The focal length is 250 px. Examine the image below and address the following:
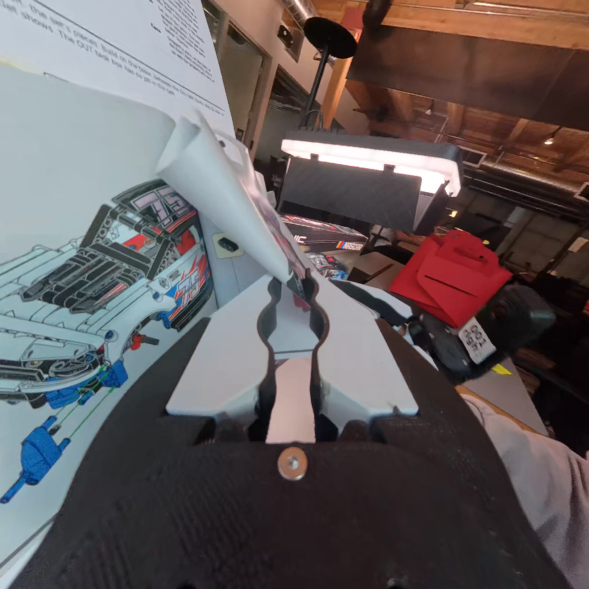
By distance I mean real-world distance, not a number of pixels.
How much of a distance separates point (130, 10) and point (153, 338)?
0.219m

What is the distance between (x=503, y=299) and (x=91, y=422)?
32.4 centimetres

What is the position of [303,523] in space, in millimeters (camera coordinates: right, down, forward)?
(2, 39, 43)

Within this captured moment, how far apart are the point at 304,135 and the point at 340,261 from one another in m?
0.290

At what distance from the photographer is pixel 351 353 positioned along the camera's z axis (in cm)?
8.1

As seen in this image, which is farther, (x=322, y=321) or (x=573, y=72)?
(x=573, y=72)

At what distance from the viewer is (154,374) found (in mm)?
73

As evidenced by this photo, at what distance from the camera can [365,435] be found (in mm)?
58

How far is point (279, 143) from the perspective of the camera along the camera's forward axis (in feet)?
16.140

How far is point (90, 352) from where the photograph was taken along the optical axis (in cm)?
12.9

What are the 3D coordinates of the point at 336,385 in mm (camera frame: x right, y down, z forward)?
(12, 26, 70)

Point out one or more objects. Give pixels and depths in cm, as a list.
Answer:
- bright light panel (366, 159): 34.9 cm
- instruction booklet (79, 255): 12.2 cm
- red paper bag (446, 280): 90.2 cm

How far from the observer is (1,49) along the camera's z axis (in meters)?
0.105

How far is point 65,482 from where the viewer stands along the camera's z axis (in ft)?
0.398

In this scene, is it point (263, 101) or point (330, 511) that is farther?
point (263, 101)

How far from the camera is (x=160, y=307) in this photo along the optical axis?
168mm

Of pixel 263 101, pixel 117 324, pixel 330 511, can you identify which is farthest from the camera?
pixel 263 101

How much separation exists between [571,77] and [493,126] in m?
3.031
